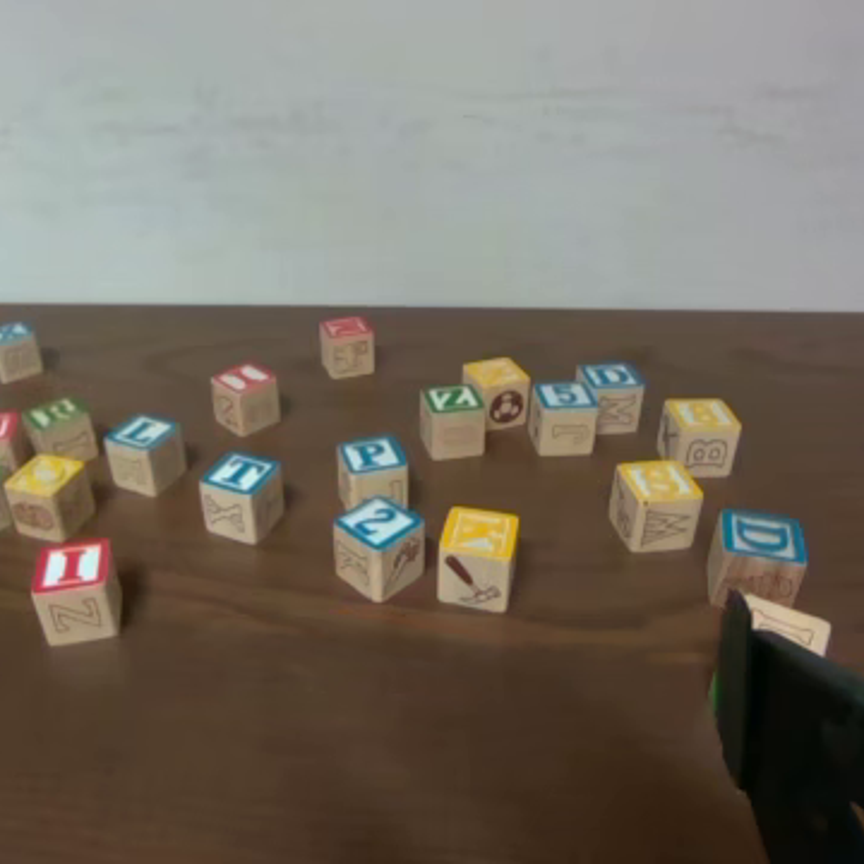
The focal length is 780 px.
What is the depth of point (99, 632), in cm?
33.1
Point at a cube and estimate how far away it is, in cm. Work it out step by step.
Location: (380, 531)
Endpoints: (379, 498), (379, 601)
Span in the image = 601 - 498 = 103 px
True span ≈ 4.5 cm
Depth = focal length · true span / span in the image = 780 · 4.5 / 103 = 34.1 cm
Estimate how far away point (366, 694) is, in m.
0.301
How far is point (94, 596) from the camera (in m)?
0.320
